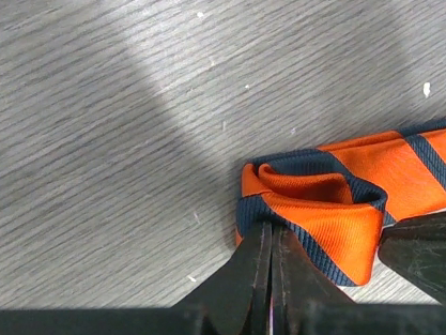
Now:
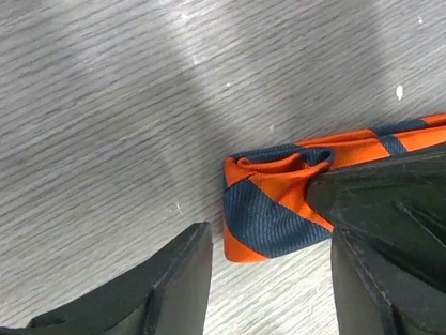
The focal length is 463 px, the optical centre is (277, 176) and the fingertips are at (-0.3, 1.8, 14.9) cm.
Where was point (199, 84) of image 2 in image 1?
[217, 86]
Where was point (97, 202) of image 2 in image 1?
[111, 214]
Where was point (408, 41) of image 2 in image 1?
[436, 35]
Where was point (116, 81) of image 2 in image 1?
[128, 86]
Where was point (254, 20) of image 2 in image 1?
[274, 17]
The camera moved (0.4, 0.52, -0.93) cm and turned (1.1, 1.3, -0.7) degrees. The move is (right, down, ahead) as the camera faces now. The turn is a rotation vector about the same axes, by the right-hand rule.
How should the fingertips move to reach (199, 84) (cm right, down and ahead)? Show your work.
In image 1: (217, 86)
Lens distortion: small, but the shift is too small to rely on once the turn is undone
Depth ~ 15.0 cm
Right of the camera = (x - centre x) * depth / focal length = (199 - 277) * 15.0 / 463 = -2.5 cm
Down from the camera = (y - centre y) * depth / focal length = (84 - 176) * 15.0 / 463 = -3.0 cm
Offset = (right, down, depth) - fingertips = (-2.5, -3.0, 15.0) - (-0.3, 1.8, 14.9) = (-2.2, -4.8, 0.1) cm
Between the fingers? no
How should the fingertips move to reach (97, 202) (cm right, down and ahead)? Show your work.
In image 1: (111, 214)
Lens distortion: small
Without the rotation = (111, 214) rotated by (-1.1, -1.3, 0.7) degrees = (98, 221)
Shift in y = 221 - 202 = 19 px
Pixels from centre = 221 - 176 = 45 px
Depth = (focal length * move down - pixels from centre * move ahead) / shift = (463 * 0.52 - 45 * (-0.93)) / 19 = (240.76 - (-41.85)) / 19 = 282.61 / 19 = 14.9 cm
Right of the camera = (x - centre x) * depth / focal length = (97 - 277) * 14.9 / 463 = -5.8 cm
Down from the camera = (y - centre y) * depth / focal length = (202 - 176) * 14.9 / 463 = 0.8 cm
Offset = (right, down, depth) - fingertips = (-5.8, 0.8, 14.9) - (-0.3, 1.8, 14.9) = (-5.5, -1.0, 0.0) cm
Between the fingers? no
